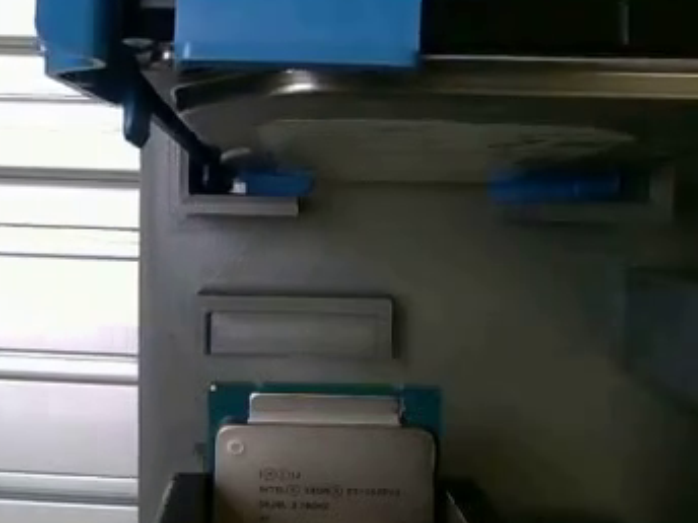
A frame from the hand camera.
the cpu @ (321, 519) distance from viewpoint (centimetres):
14.0
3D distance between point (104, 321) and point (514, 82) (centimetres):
17.8
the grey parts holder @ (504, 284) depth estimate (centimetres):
24.1
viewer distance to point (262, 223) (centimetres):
23.5
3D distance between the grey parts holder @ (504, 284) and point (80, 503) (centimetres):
14.7
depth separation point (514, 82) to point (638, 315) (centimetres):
14.0
